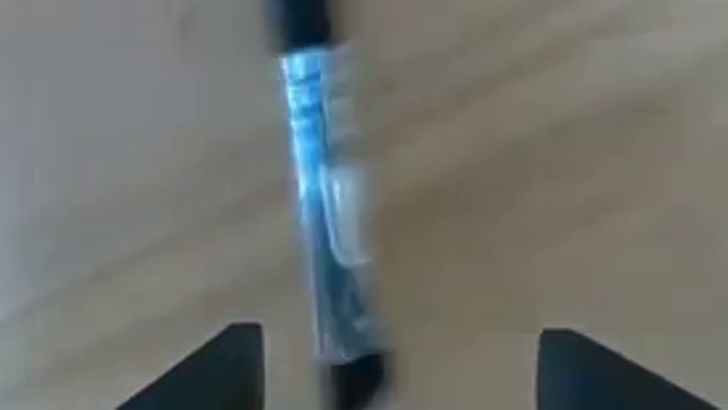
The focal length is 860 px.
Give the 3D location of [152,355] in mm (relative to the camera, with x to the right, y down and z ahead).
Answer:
(-28, 20, 112)

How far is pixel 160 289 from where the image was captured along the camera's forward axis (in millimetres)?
110

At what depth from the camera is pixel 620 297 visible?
0.112 m

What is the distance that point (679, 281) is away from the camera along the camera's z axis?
0.111 meters

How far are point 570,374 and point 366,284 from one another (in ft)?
0.094

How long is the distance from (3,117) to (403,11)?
51 mm

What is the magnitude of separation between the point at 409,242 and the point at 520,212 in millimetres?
14

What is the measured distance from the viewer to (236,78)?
104mm

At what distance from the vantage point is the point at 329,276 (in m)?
0.109

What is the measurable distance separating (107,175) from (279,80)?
25 millimetres

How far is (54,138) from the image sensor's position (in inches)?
4.15

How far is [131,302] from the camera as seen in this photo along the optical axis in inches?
4.35

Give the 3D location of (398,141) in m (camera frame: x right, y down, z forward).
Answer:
(0.004, -0.008, 0.106)

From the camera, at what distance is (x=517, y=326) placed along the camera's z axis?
11.2 cm

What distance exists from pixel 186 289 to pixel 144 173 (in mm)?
16

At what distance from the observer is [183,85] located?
0.342ft

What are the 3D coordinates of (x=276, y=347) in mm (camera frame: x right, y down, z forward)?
(-12, 19, 112)

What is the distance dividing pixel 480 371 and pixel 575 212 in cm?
2.4
